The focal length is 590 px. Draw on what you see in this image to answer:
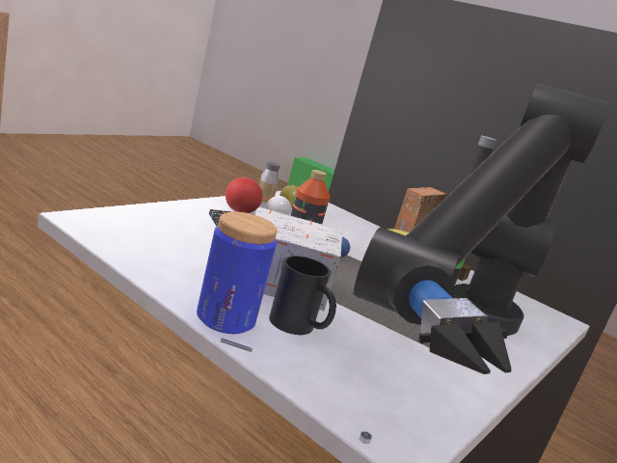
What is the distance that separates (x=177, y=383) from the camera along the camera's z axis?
5.603 feet

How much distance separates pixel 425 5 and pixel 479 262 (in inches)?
30.23

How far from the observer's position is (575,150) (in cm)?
95.5

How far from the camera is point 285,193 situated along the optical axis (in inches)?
54.85

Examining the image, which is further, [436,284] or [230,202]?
[230,202]

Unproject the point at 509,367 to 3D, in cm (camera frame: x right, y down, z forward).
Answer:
(18.9, 12.9, 56.8)

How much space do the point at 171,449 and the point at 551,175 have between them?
108.3 centimetres

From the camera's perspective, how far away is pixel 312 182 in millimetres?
1200

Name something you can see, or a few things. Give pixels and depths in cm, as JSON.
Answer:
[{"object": "ball", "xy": [279, 204], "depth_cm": 127.9}, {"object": "jar", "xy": [236, 272], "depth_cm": 77.7}, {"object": "bottle", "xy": [311, 199], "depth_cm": 119.1}, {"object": "mug", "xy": [302, 296], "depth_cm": 84.1}]

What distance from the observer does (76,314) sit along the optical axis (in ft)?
6.220

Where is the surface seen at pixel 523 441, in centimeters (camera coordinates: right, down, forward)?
(52.9, 51.8, 148.7)

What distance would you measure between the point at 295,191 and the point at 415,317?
0.694 m

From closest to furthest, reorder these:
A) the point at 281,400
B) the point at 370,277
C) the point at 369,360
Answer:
the point at 281,400
the point at 370,277
the point at 369,360

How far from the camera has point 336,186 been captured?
1.735 meters

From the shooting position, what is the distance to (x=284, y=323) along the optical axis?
2.815ft

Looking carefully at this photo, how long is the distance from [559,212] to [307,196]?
23.79 inches

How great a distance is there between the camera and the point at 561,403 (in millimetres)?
1421

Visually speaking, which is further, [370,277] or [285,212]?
[285,212]
